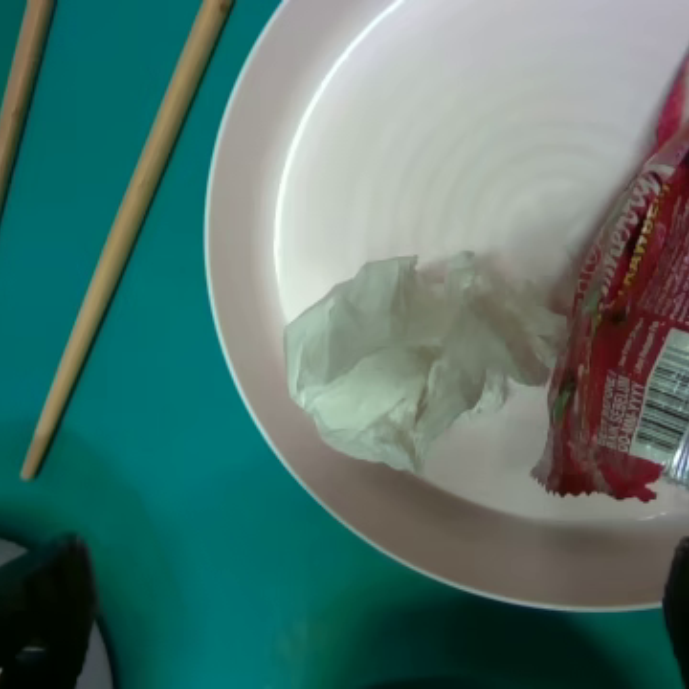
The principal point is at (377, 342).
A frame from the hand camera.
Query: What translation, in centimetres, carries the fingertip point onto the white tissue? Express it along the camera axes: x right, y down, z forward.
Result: (0.8, -3.4, 4.9)
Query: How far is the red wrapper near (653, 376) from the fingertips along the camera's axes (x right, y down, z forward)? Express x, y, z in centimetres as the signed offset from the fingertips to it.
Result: (6.7, -2.7, 5.3)
